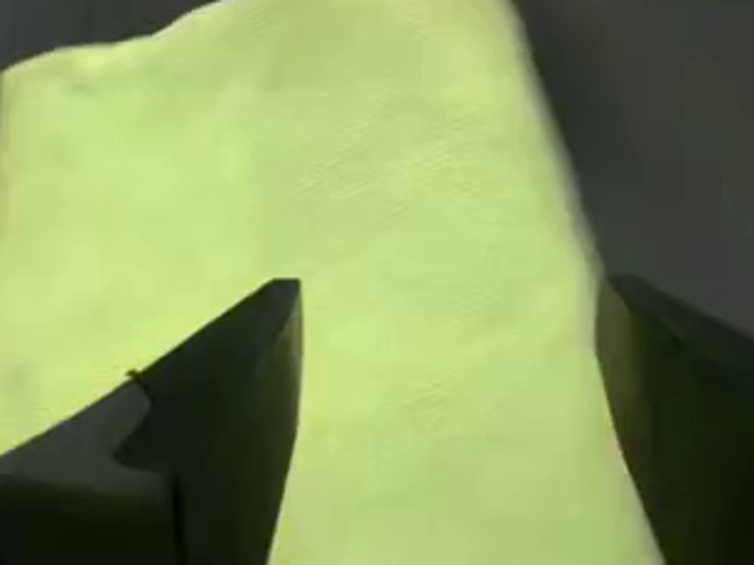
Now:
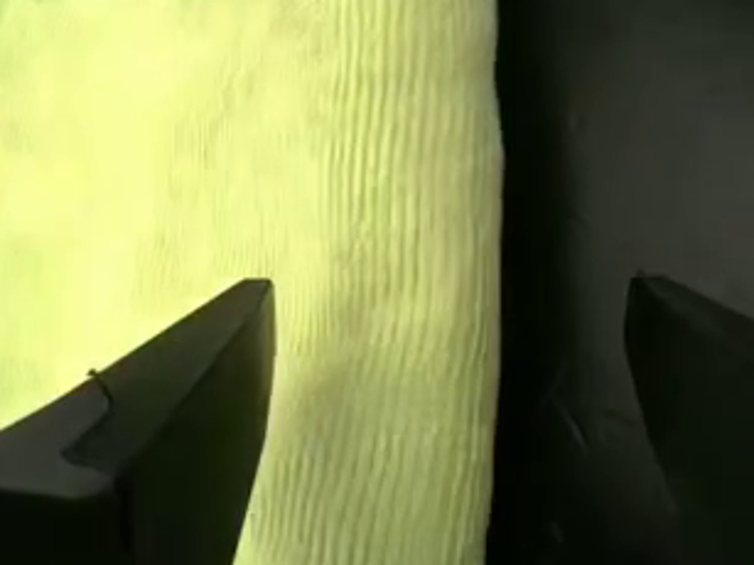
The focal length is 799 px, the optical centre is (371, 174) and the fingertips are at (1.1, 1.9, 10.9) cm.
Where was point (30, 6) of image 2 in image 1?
[74, 99]
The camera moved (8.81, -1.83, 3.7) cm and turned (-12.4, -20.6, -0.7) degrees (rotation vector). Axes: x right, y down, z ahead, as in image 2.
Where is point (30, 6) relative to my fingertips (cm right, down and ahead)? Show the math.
In image 1: (74, 99)
Lens distortion: small
Corrected for the turn = (74, 99) rotated by (12.4, 20.6, 0.7) degrees = (371, -75)
Parallax in x = 371 - 30 = 341 px
Pixels from centre = 371 - 371 = 0 px
Depth = (focal length × move right - pixels from centre × move ahead) / parallax = (799 × 8.81 - 0 × 3.7) / 341 = (7039.19 - 0) / 341 = 7039.19 / 341 = 20.6 cm
Right of the camera = (x - centre x) × depth / focal length = (30 - 371) × 20.6 / 799 = -8.8 cm
Down from the camera = (y - centre y) × depth / focal length = (6 - 174) × 20.6 / 799 = -4.3 cm
Offset = (right, down, depth) - fingertips = (-8.8, -4.3, 20.6) - (1.1, 1.9, 10.9) = (-9.9, -6.2, 9.7) cm
Between the fingers? no
